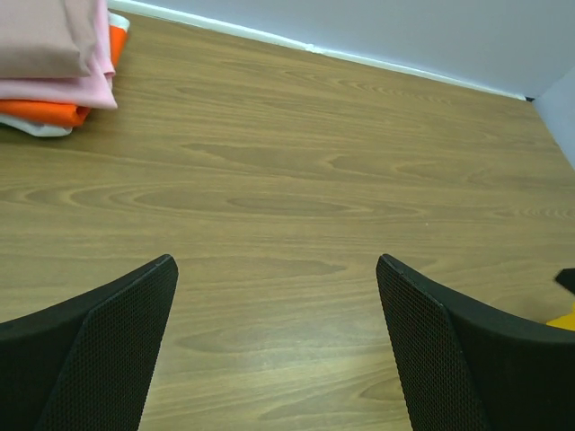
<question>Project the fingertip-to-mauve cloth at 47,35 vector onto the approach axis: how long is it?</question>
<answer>243 mm.</answer>
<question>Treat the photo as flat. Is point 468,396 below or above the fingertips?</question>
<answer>Below.</answer>
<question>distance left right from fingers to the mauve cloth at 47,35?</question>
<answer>Left 209 mm.</answer>
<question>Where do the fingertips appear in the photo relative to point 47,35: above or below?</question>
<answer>Below.</answer>
